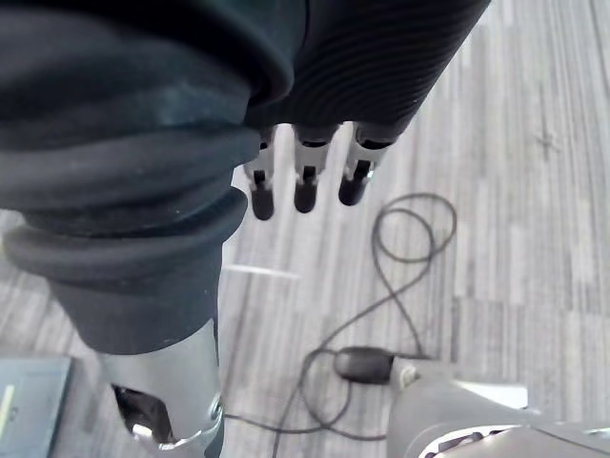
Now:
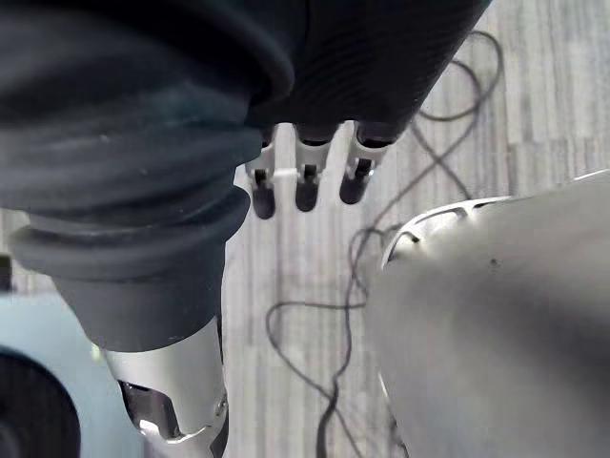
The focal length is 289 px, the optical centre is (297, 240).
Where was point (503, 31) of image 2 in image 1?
[460, 203]
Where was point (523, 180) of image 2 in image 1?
[464, 332]
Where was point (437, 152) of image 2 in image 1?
[394, 287]
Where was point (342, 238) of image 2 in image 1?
[300, 345]
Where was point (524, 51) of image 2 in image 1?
[474, 222]
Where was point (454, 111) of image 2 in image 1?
[411, 256]
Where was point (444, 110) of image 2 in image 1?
[404, 253]
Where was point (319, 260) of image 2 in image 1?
[271, 366]
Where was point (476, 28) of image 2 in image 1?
[438, 194]
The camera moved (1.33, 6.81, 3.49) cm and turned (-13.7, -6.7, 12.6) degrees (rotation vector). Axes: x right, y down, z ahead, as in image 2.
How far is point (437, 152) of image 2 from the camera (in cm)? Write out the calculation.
Match in image 1: (394, 287)
Lens distortion: small
Corrected for the turn = (394, 287) rotated by (13.7, 6.7, -12.6) degrees = (434, 191)
Disparity in y = 191 - 152 = 39 px
Pixels from centre = 191 - 240 = -49 px
Depth = (focal length * move down - pixels from centre * move ahead) / disparity = (289 * 6.81 - (-49) * 3.49) / 39 = (1968.09 - (-171.01)) / 39 = 2139.1 / 39 = 54.8 cm
